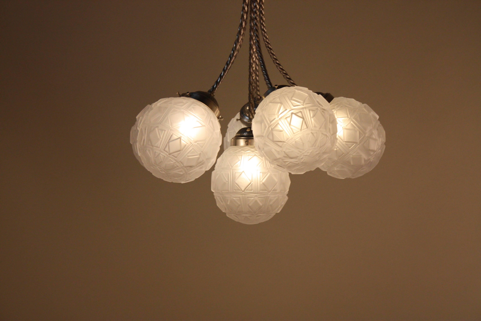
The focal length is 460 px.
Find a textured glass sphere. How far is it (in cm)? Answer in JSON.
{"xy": [176, 139], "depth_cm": 70.7}
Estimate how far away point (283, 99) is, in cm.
68.0
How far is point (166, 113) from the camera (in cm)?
71.7
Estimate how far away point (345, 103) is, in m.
0.785
